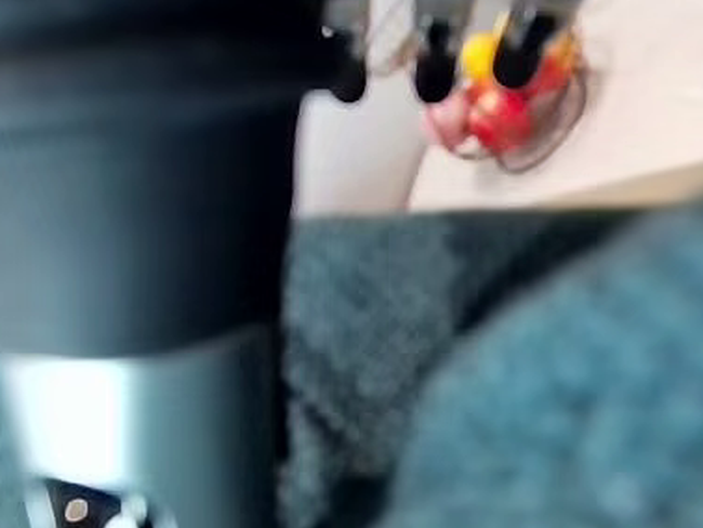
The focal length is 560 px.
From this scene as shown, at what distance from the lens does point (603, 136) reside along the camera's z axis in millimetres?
517

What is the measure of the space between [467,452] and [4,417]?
118 mm

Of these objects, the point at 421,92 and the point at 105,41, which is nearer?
the point at 105,41

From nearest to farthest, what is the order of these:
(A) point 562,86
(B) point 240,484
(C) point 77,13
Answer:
(C) point 77,13 → (B) point 240,484 → (A) point 562,86

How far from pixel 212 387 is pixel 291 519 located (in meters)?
0.04

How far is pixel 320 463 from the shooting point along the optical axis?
102 millimetres

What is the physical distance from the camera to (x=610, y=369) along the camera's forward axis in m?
0.06

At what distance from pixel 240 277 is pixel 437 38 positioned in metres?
0.11

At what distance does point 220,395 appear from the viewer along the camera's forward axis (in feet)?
0.21

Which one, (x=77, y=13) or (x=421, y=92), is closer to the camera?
(x=77, y=13)

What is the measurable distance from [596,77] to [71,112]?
2.031 ft

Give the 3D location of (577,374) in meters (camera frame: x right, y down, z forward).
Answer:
(0.025, 0.012, 0.064)

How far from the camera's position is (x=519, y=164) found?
0.61 meters

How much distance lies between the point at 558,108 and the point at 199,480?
2.028ft

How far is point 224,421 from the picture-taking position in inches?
2.53

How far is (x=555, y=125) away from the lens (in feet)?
1.94

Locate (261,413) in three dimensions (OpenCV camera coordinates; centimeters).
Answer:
(-1.1, 1.8, 6.8)

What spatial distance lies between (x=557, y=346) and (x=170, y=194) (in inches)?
1.80

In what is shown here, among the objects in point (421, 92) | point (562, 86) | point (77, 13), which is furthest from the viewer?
point (562, 86)

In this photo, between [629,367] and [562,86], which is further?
[562,86]

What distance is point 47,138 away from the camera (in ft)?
0.16

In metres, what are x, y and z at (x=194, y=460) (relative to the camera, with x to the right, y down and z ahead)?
(-0.017, 0.022, 0.063)

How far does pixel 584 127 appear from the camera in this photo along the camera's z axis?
0.55 m
